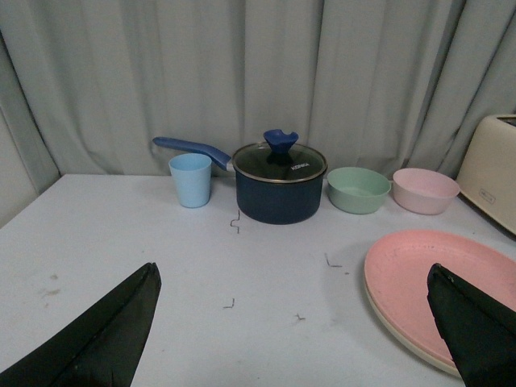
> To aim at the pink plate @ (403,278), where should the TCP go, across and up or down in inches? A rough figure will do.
right: 8 and down: 10
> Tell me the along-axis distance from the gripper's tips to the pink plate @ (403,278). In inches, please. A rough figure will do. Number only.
10
